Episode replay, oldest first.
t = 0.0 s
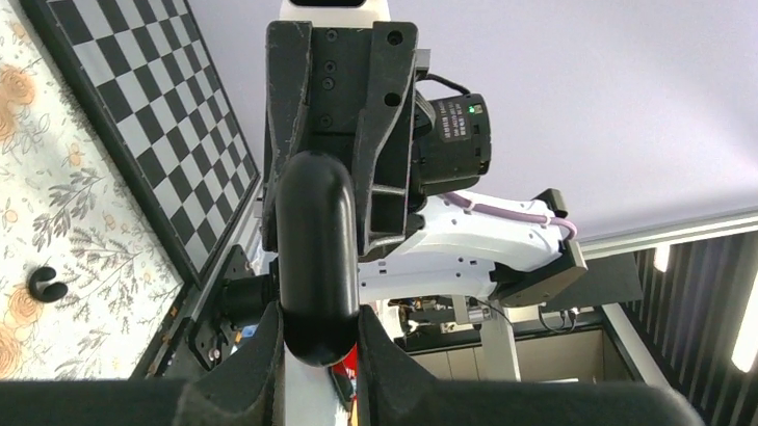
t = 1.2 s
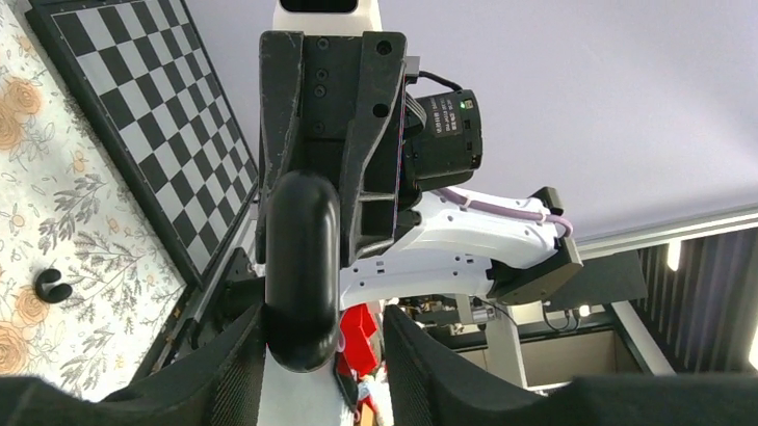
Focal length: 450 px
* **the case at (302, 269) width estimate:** 22mm.
